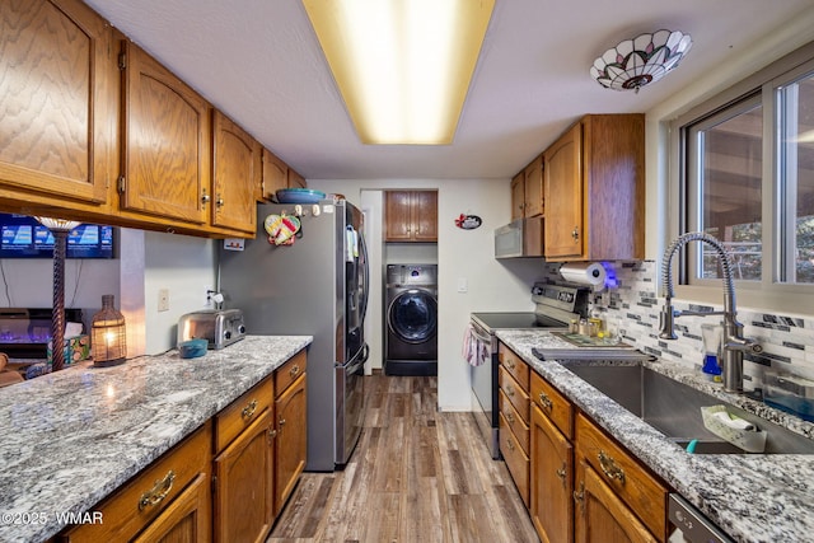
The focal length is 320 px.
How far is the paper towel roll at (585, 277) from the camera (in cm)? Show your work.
Opposite edges: (559, 267), (606, 280)
True span ≈ 27.9 cm
Span in the image = √((606 - 559)² + (280 - 267)²) = 49 px
Distance from the camera = focal length × true span / span in the image = 320 × 27.9 / 49 = 182.2 cm
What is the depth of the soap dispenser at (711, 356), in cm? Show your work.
Opposite edges: (713, 324), (713, 380)
True span ≈ 21.1 cm
Span in the image = 380 - 324 = 56 px
Distance from the camera = focal length × true span / span in the image = 320 × 21.1 / 56 = 120.6 cm
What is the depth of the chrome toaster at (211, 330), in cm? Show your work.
Opposite edges: (177, 329), (245, 329)
True span ≈ 36.0 cm
Span in the image = 245 - 177 = 68 px
Distance from the camera = focal length × true span / span in the image = 320 × 36.0 / 68 = 169.4 cm
